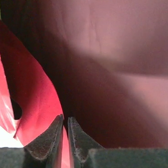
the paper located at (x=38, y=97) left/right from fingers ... 0.032 m left
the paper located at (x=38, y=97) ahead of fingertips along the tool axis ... 0.052 m
